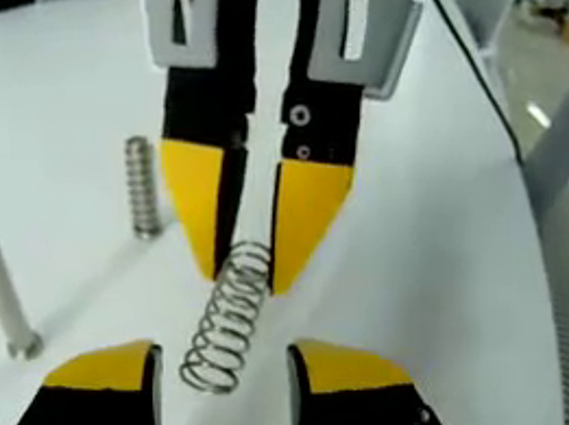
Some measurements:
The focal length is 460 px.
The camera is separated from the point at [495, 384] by 17.7 cm.
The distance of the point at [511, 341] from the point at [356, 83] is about 15.3 cm.
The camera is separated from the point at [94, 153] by 33.5 cm.
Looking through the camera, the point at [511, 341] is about 19.6 cm away.
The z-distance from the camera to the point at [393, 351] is 19.5 cm.
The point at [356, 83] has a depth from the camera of 12.0 cm.
